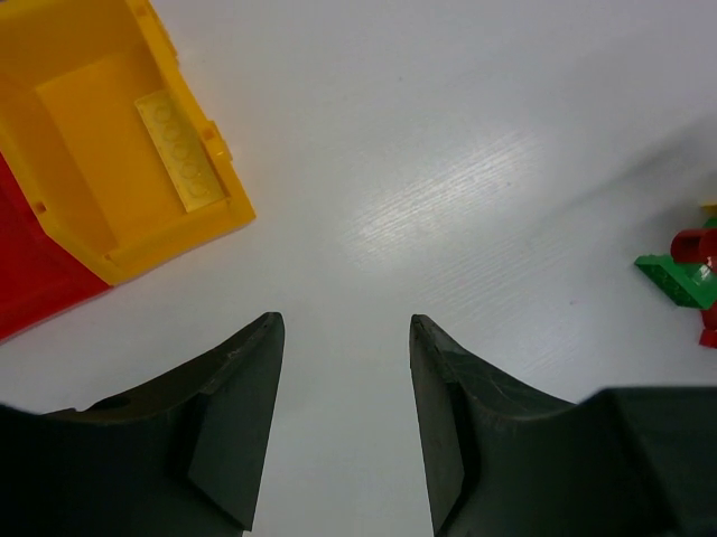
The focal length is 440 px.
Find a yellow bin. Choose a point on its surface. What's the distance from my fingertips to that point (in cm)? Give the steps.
Where the fingertips would meet: at (344, 322), depth ≈ 14.9 cm
Yellow bin: at (115, 156), depth ≈ 33.7 cm
Forward = object depth − fingertip depth = 33.7 − 14.9 = 18.8 cm
Right of the fingertips ≈ -18.5 cm
Down from the fingertips ≈ -10.9 cm
Total distance = √(forward² + right² + down²) = √(18.8² + (-18.5)² + (-10.9)²) = 28.5 cm
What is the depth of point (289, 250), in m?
0.363
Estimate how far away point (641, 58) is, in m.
0.393
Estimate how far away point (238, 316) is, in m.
0.360
